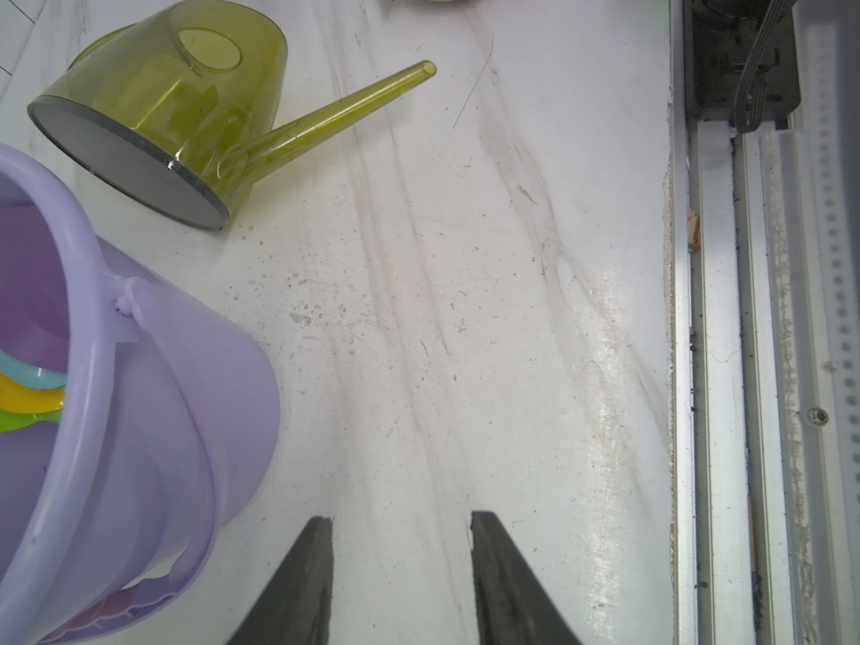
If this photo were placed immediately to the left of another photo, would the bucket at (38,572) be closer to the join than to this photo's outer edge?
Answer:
no
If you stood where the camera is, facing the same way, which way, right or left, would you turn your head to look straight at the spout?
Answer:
left
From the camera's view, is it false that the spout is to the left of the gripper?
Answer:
no
